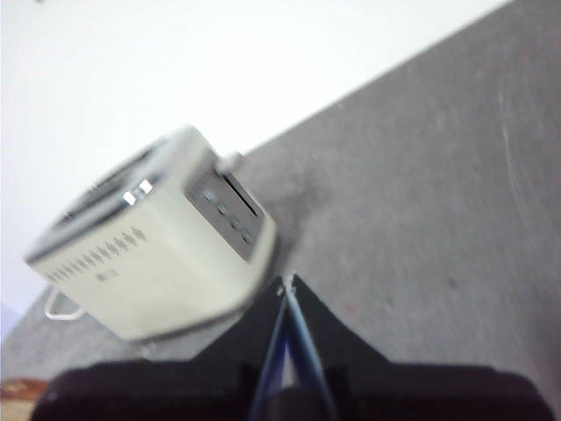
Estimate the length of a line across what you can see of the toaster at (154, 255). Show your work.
Real size ≈ 24.2 cm
Endpoints: (88, 312), (239, 184)
Apparent size = √((239 - 88)² + (312 - 184)²) = 198 px
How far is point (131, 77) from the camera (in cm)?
81.4
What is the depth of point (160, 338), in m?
0.508
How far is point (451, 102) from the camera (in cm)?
52.5
